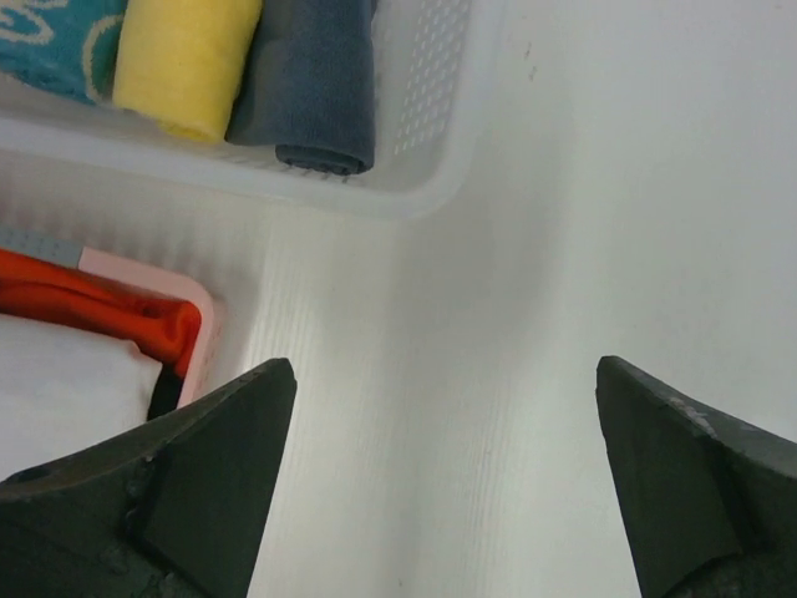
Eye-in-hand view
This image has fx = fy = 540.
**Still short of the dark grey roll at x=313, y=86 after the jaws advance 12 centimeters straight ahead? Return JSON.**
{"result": true}

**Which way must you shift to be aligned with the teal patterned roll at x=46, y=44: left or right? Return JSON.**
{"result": "left"}

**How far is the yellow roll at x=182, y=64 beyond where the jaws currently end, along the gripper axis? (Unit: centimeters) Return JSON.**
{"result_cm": 18.7}

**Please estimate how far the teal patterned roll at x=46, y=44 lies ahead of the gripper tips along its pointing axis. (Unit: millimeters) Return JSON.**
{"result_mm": 182}

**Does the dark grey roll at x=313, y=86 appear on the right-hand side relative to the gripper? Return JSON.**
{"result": false}

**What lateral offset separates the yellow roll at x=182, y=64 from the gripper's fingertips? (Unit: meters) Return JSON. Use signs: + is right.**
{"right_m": -0.134}

